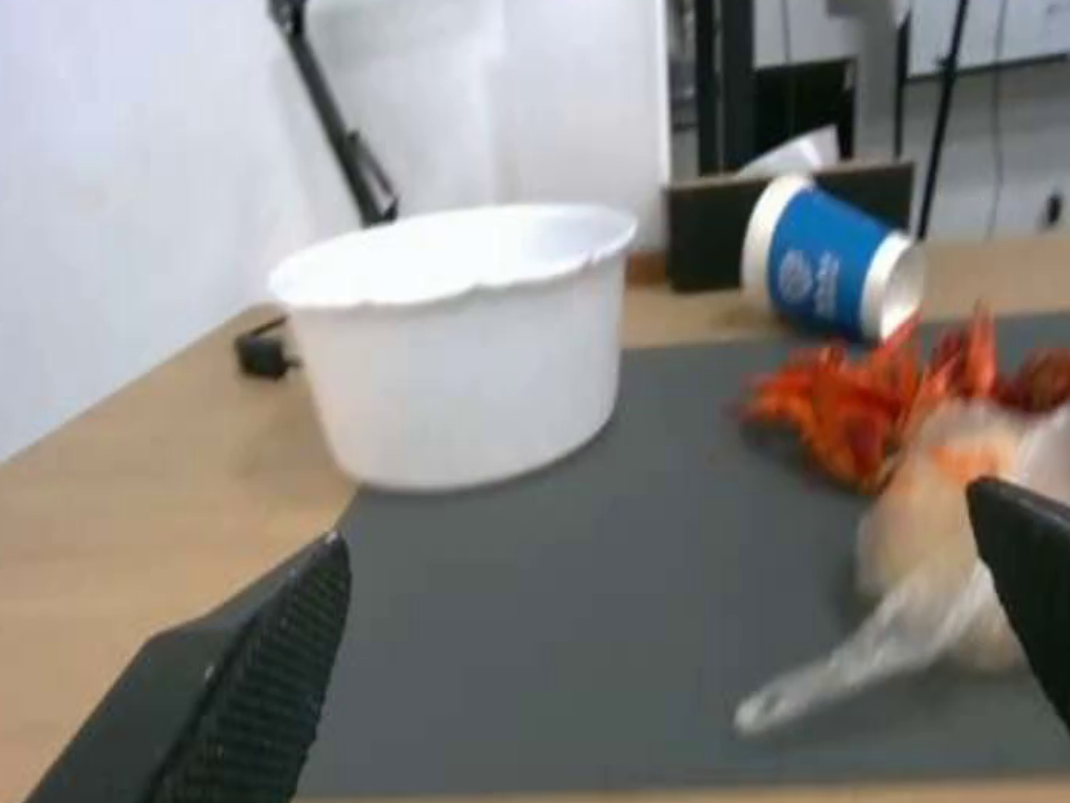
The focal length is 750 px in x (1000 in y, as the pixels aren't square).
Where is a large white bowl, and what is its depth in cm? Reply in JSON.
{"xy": [456, 333], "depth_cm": 37.9}
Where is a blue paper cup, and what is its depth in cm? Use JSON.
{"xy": [823, 264], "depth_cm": 54.3}
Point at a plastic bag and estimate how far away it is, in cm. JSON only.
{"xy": [926, 575], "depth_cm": 24.4}
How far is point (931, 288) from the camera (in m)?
0.655
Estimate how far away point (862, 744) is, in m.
0.245
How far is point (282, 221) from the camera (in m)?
0.829
